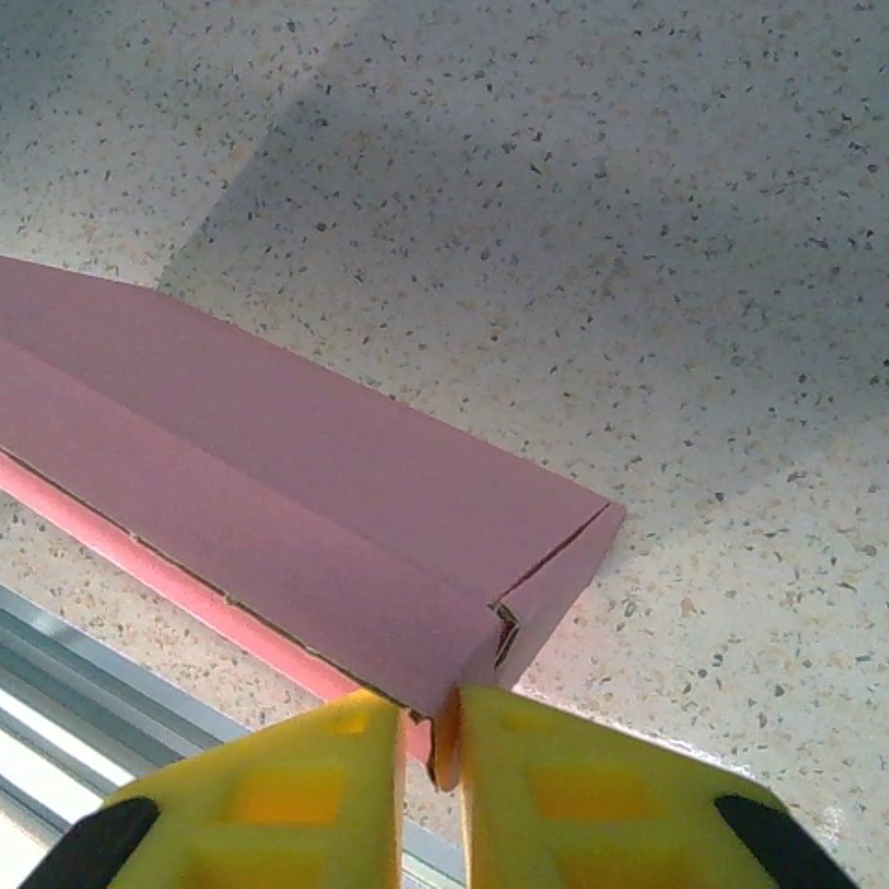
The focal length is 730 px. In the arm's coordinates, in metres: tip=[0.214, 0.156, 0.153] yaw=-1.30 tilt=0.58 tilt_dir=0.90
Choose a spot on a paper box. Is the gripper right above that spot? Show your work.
Paper box: pixel (250, 482)
Going straight down, the gripper lands at: (430, 721)
Gap right in the picture ≈ -0.033 m
Gap up in the picture ≈ 0.030 m
Picture right, in the arm's axes = (cos(yaw), sin(yaw)) = (cos(-1.30), sin(-1.30)) = (0.267, -0.964)
Picture up, in the arm's axes = (-sin(yaw), cos(yaw)) = (0.964, 0.267)
Move = gap right × picture right + gap up × picture up = -0.033 × (0.267, -0.964) + 0.030 × (0.964, 0.267) = (0.020, 0.040) m
New position = tip + move = (0.214, 0.156) + (0.020, 0.040) = (0.234, 0.196) m
Length of the move = √(0.020² + 0.040²) = 0.045 m
Lined up (within 0.02 m)? 0.045 ≥ 0.02, so no
